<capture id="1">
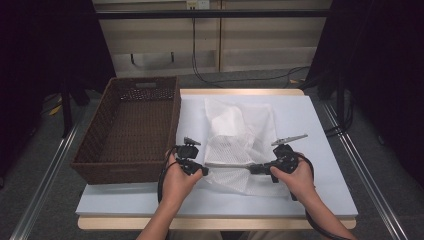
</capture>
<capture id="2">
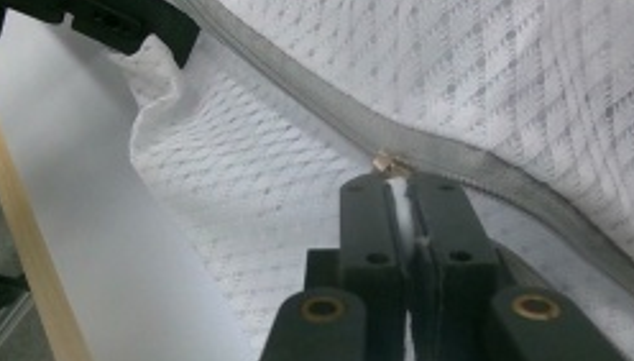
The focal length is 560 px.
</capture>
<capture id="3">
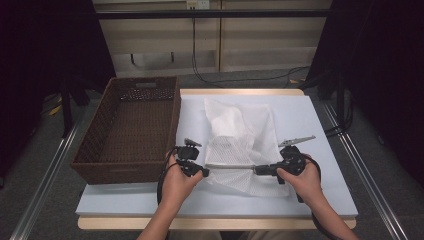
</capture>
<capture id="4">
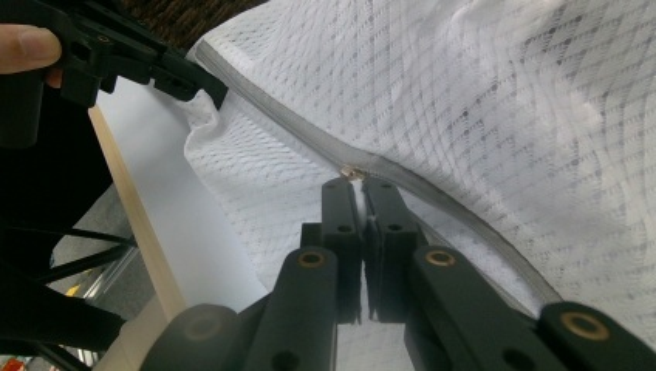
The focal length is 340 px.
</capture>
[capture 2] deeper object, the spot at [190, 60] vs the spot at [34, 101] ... spot at [34, 101]
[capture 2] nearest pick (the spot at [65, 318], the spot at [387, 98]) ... spot at [387, 98]
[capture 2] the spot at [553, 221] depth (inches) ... 5
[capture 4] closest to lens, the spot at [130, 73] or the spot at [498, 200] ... spot at [498, 200]
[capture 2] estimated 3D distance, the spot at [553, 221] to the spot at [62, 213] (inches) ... 9
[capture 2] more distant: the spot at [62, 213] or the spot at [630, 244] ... spot at [62, 213]
